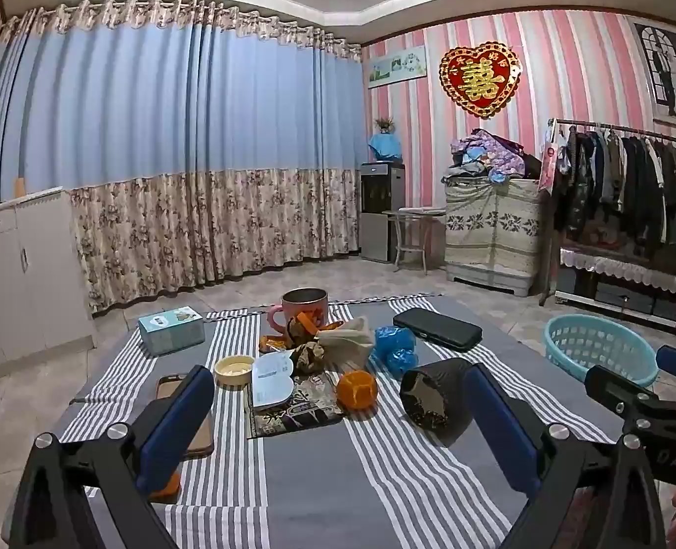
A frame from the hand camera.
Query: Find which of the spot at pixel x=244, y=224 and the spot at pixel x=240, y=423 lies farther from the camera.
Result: The spot at pixel x=244, y=224
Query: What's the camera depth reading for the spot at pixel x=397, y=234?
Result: 294cm
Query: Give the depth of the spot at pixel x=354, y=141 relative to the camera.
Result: 316cm
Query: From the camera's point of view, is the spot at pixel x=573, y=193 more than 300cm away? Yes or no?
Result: No
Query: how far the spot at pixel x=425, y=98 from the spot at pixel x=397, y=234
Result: 146cm
